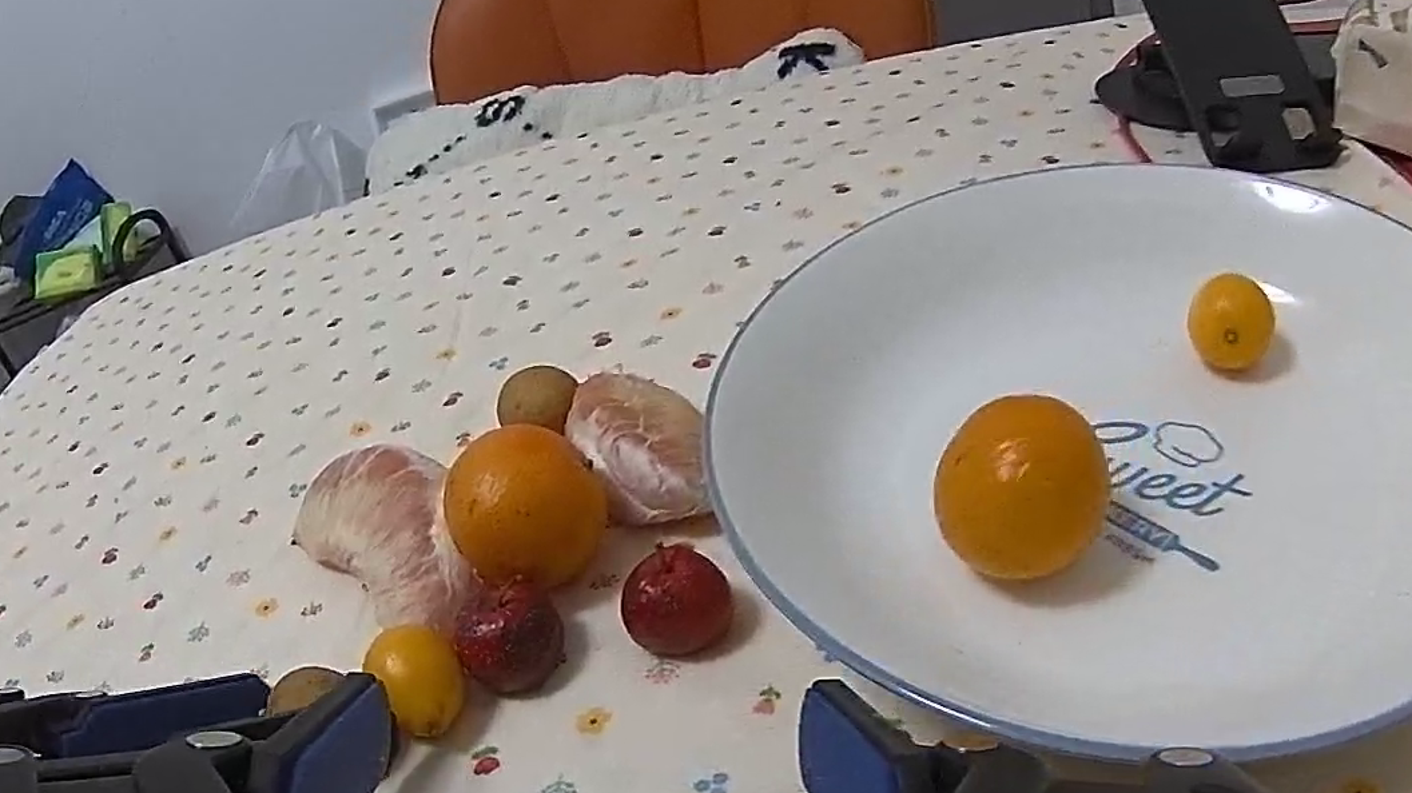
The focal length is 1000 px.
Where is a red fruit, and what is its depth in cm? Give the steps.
Pixel: (677, 601)
Opposite edges: (638, 643), (717, 564)
Span in pixels = √((717 − 638)² + (643 − 564)²) = 112 px
Real span ≈ 2.5 cm
Distance from the camera = focal length × real span ÷ span in pixels = 1000 × 2.5 ÷ 112 = 22.3 cm
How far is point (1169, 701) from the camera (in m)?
0.16
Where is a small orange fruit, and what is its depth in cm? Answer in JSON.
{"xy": [1018, 481], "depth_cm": 18.3}
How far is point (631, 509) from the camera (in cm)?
25.5
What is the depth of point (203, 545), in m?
0.33
